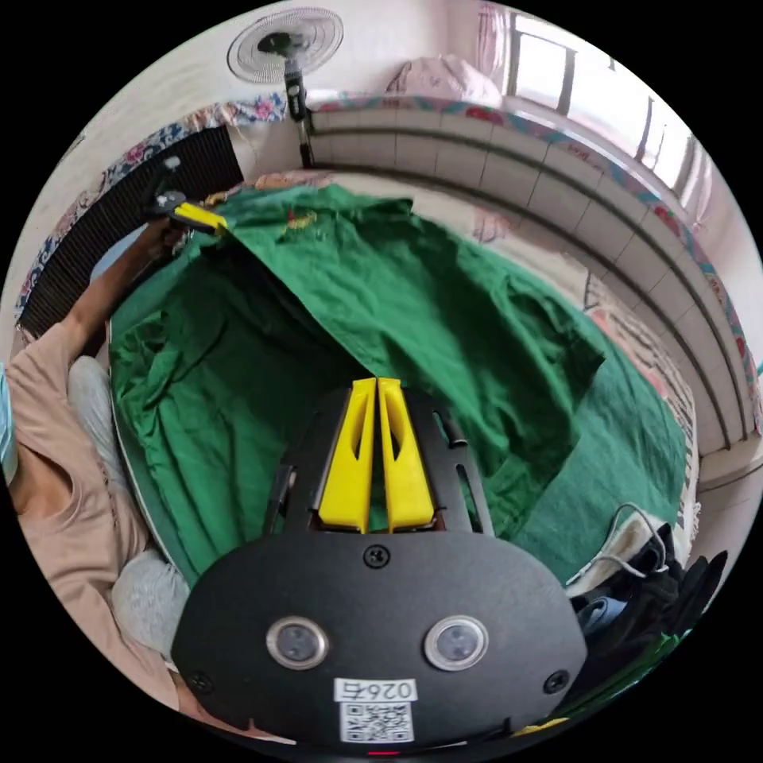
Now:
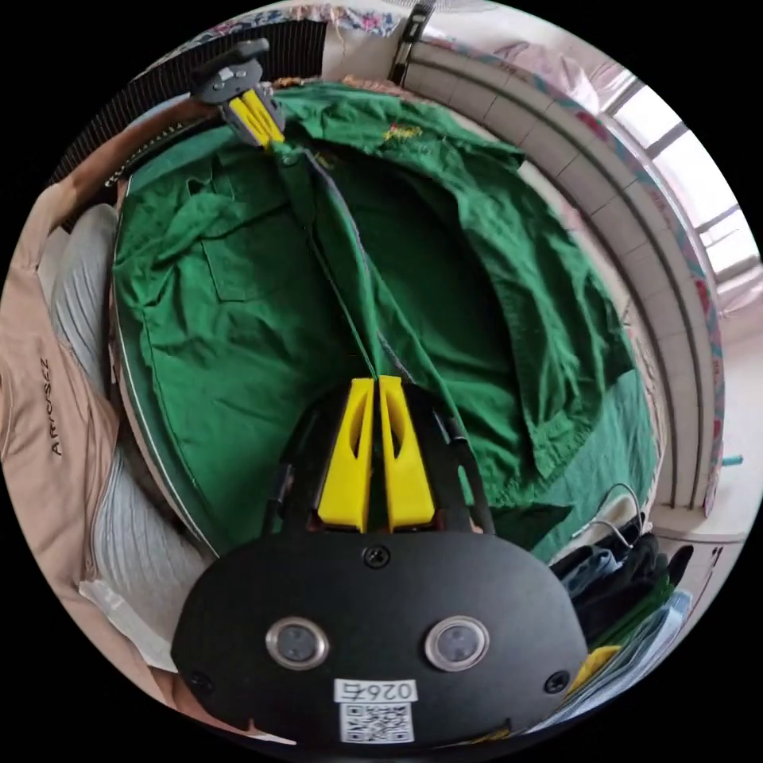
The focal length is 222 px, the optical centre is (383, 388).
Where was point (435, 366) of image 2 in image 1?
hidden
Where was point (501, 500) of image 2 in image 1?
hidden
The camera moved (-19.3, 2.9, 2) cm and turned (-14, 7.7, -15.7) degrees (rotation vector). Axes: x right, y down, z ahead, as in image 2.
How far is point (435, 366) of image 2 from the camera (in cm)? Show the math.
Same point in image 1: hidden, so can't triangulate
Depth by eye ≈ 24.1 cm
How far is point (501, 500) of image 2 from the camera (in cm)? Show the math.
Same point in image 1: hidden, so can't triangulate
Depth by eye ≈ 23.7 cm
